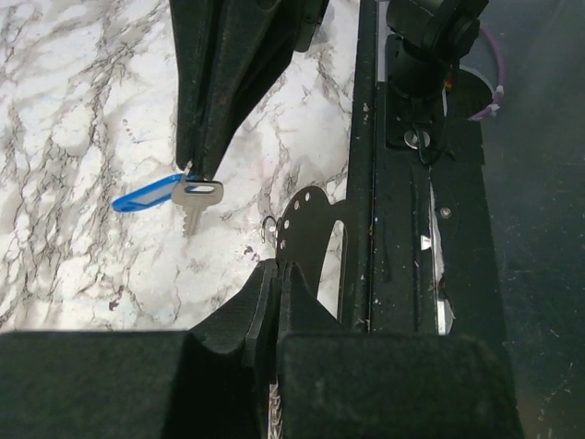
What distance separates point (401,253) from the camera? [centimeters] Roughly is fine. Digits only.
36

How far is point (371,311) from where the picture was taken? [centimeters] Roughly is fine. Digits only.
34

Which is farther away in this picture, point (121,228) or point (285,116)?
point (285,116)

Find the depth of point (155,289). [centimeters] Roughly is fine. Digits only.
34

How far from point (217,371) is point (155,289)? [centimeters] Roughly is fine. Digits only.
33

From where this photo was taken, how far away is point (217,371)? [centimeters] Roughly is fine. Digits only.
5

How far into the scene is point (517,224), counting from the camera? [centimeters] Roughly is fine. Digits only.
38

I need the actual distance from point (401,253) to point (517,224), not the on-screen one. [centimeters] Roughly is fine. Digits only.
13

